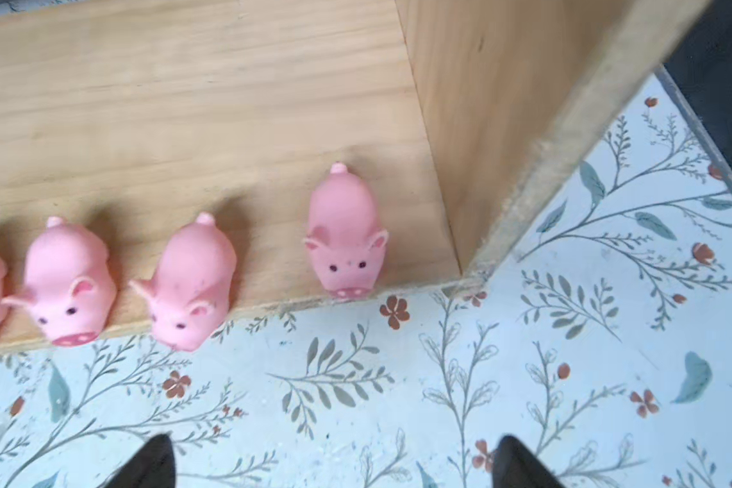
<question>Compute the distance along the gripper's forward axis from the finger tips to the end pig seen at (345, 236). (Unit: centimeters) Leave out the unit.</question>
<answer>8.3</answer>
